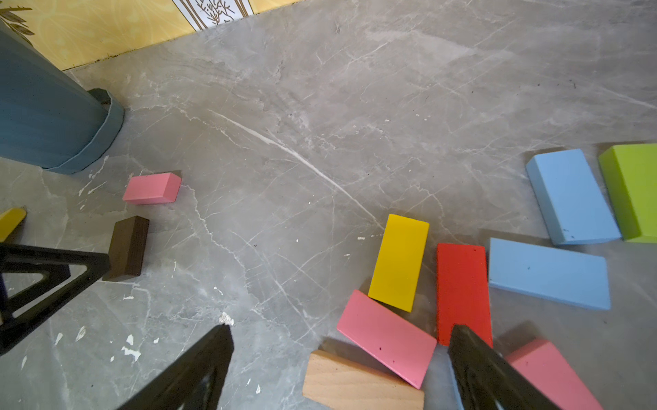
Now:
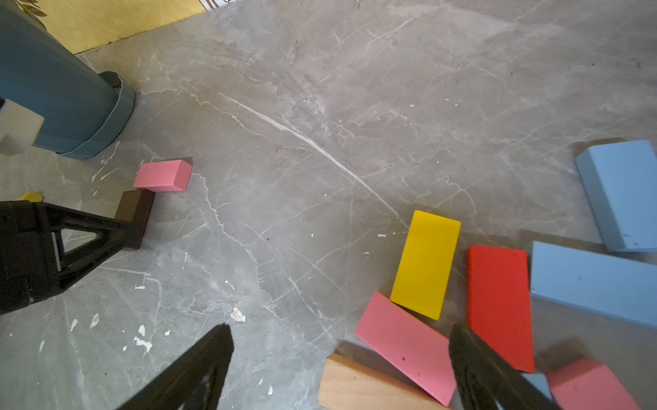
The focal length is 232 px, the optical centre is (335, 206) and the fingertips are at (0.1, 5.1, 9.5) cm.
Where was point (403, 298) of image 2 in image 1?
[379, 293]
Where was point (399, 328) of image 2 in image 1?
[376, 321]
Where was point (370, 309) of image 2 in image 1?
[349, 306]
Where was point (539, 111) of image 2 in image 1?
[495, 124]
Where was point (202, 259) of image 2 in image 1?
[191, 267]
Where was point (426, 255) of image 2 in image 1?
[400, 253]
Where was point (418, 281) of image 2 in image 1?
[393, 278]
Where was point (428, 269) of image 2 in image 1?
[401, 266]
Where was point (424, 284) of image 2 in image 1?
[398, 280]
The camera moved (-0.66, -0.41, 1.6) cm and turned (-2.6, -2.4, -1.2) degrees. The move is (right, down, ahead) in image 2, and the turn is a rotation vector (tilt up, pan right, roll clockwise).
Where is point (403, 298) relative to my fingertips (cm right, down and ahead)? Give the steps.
Match in image 1: (379, 293)
Lens distortion: small
With the camera's turn undone = (379, 293) rotated by (2.6, 2.4, 1.2) degrees = (387, 283)
Shift in x = 387 - 403 = -16 px
Pixels from centre = 387 - 335 = 52 px
Depth = (focal length · move right - pixels from centre · move ahead) / shift = (232 · (-0.66) - 52 · 1.6) / (-16) = (-153.12 - 83.2) / (-16) = -236.32 / (-16) = 14.8 cm
Right of the camera ≈ 4.3 cm
Down from the camera ≈ 5.5 cm
Offset = (right, down, depth) - fingertips = (4.3, 5.5, 14.8) - (0.1, 5.1, 9.5) = (4.2, 0.4, 5.3) cm
Between the fingers? no
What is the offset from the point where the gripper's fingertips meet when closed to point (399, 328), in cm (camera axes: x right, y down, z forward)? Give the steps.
Match in image 1: (376, 321)
Lens distortion: small
With the camera's turn undone = (376, 321) rotated by (2.6, 2.4, 1.2) degrees = (383, 310)
Shift in y = 310 - 328 = -18 px
Pixels from centre = 310 - 206 = 104 px
Depth = (focal length · move down - pixels from centre · move ahead) / shift = (232 · (-0.41) - 104 · 1.6) / (-18) = (-95.12 - 166.4) / (-18) = -261.52 / (-18) = 14.5 cm
Right of the camera ≈ 4.0 cm
Down from the camera ≈ 7.2 cm
Offset = (right, down, depth) - fingertips = (4.0, 7.2, 14.5) - (0.1, 5.1, 9.5) = (3.9, 2.1, 5.0) cm
Between the fingers? no
